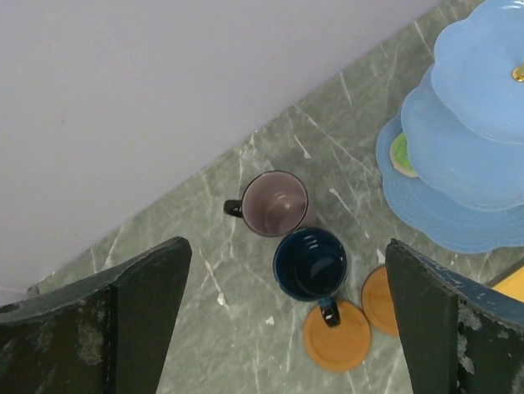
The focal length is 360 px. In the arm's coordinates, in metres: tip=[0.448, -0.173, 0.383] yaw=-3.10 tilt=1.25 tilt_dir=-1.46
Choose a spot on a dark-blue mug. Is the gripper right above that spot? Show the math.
Dark-blue mug: pixel (309, 256)
Where the gripper would land: (353, 306)
Gap right in the picture ≈ -0.058 m
Gap up in the picture ≈ 0.069 m
Picture right, in the arm's axes = (cos(yaw), sin(yaw)) = (cos(-3.10), sin(-3.10)) = (-0.999, -0.042)
Picture up, in the arm's axes = (-sin(yaw), cos(yaw)) = (0.042, -0.999)
Move = gap right · picture right + gap up · picture up = -0.058 · (-0.999, -0.042) + 0.069 · (0.042, -0.999) = (0.061, -0.066) m
New position = tip + move = (0.448, -0.173) + (0.061, -0.066) = (0.509, -0.239) m
Length of the move = √(0.061² + (-0.066)²) = 0.090 m
Lined up (within 0.02 m)? 0.090 ≥ 0.02, so no
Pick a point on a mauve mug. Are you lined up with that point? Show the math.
Mauve mug: pixel (275, 210)
Where the gripper would land: (353, 306)
Gap right in the picture ≈ -0.107 m
Gap up in the picture ≈ 0.138 m
Picture right, in the arm's axes = (cos(yaw), sin(yaw)) = (cos(-3.10), sin(-3.10)) = (-0.999, -0.042)
Picture up, in the arm's axes = (-sin(yaw), cos(yaw)) = (0.042, -0.999)
Move = gap right · picture right + gap up · picture up = -0.107 · (-0.999, -0.042) + 0.138 · (0.042, -0.999) = (0.113, -0.133) m
New position = tip + move = (0.448, -0.173) + (0.113, -0.133) = (0.561, -0.306) m
Length of the move = √(0.113² + (-0.133)²) = 0.175 m
Lined up (within 0.02 m)? 0.175 ≥ 0.02, so no
